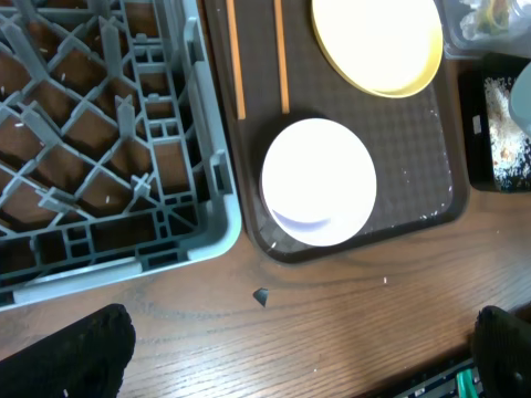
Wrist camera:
lateral delta fingertips to the black tray located at (407, 131)
In cm, please.
Answer: 13.5 centimeters to the right
how much do we translate the arm in the plane at right angles to the fingers to target the chopstick located at (237, 65)
In cm, please.
Answer: 6.0 centimeters to the left, then 3.4 centimeters up
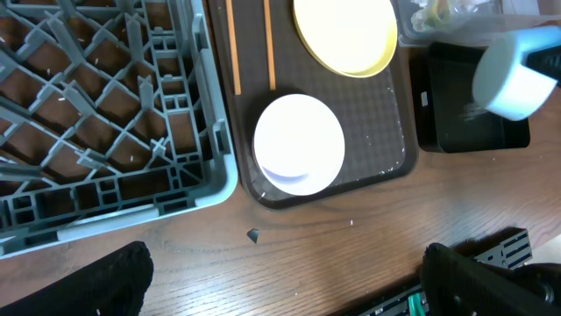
lateral delta fingertips to the thin wooden chopstick located at (234, 68)
In cm, please.
Answer: 6.0 centimeters to the left
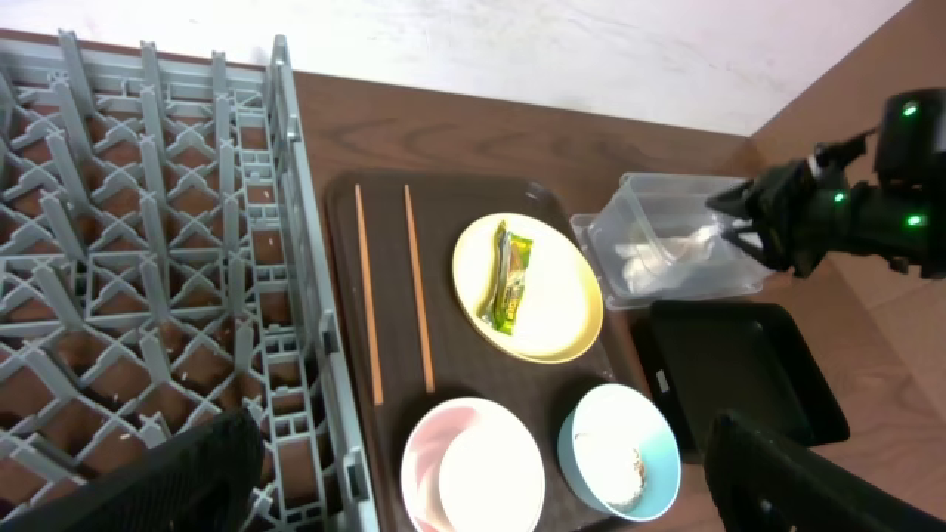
lateral delta fingertips to the chopstick located at (411, 231)
In cm, please.
Answer: 7.0 centimeters to the left
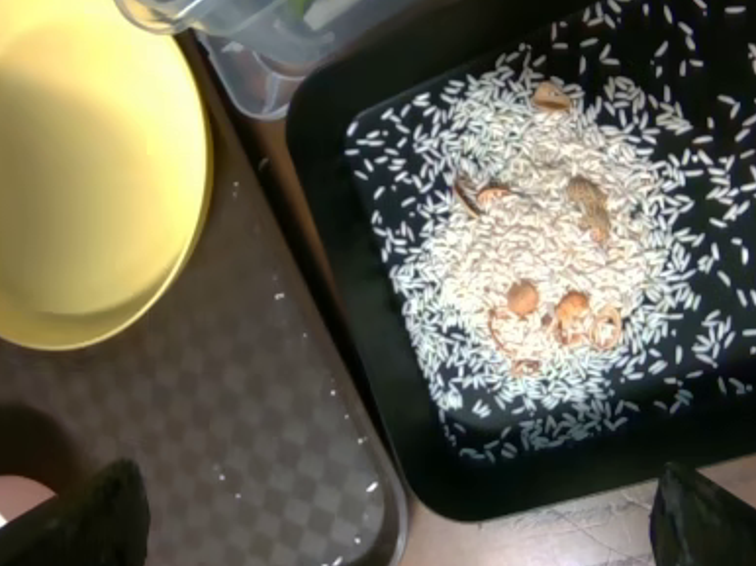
lateral delta fingertips to the yellow plate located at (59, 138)
In cm, please.
Answer: 17.7 centimeters to the left
